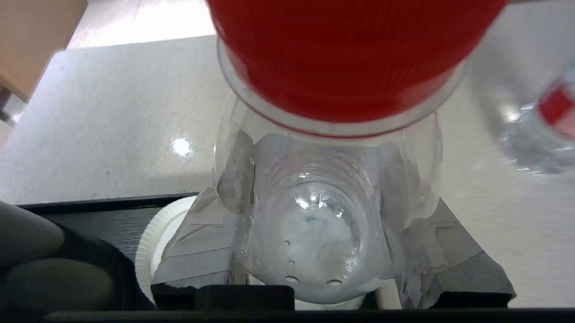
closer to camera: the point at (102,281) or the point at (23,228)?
The point at (23,228) is the nearer one.

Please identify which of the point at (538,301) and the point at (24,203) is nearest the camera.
The closer one is the point at (538,301).

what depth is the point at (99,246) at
Roughly 24.5 cm.

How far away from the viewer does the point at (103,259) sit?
Depth: 23.4 cm.

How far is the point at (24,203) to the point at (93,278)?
I get 17.8 cm.

